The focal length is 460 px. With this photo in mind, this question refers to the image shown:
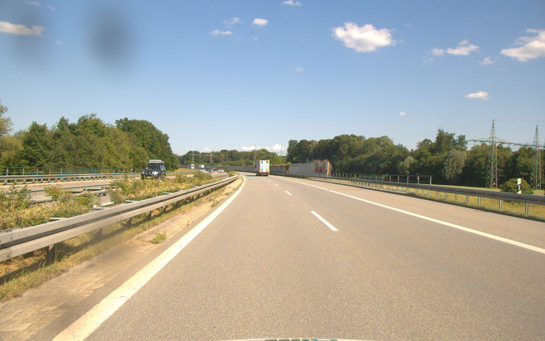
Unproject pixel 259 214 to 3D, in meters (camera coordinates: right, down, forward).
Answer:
(-0.63, 1.56, 15.93)

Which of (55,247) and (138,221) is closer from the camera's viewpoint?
(55,247)

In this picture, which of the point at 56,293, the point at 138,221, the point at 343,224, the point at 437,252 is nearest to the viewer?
the point at 56,293

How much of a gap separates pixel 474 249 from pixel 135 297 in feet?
21.8

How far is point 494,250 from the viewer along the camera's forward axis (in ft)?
29.5

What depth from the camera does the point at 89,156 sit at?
69794mm

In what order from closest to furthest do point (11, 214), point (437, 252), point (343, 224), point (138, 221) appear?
1. point (11, 214)
2. point (437, 252)
3. point (138, 221)
4. point (343, 224)

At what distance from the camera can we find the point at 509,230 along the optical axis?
12064mm

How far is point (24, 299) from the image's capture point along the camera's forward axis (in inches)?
219

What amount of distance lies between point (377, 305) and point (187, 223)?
895cm

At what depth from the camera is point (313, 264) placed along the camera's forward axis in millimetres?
7567

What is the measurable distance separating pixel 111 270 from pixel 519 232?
973cm

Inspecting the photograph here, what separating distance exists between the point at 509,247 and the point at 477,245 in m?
0.60

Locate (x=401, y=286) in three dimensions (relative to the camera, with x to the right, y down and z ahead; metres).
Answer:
(1.69, 1.53, 6.22)

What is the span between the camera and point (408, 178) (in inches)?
1381

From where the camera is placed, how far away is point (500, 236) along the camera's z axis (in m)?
11.0

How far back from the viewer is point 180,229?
12069mm

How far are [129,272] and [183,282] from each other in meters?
1.10

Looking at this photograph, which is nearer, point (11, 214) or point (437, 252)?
point (11, 214)

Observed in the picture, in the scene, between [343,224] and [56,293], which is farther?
[343,224]

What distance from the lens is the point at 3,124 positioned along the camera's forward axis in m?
65.0

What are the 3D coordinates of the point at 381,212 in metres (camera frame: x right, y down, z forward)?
(3.98, 1.62, 17.39)

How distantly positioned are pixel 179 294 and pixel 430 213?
1314 cm
